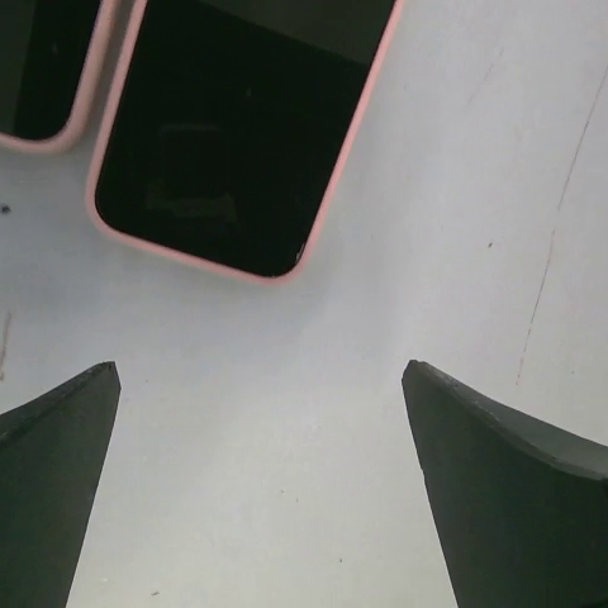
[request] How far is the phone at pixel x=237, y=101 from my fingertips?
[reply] about 8cm
